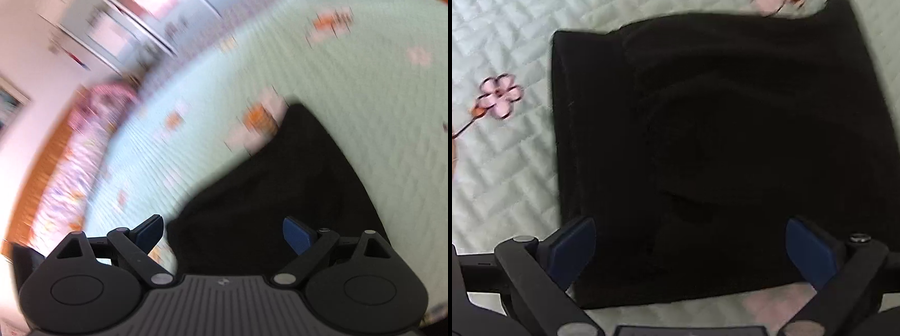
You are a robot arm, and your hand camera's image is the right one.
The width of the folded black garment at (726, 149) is 18.4 cm.
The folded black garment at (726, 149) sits 22.0 cm from the camera.
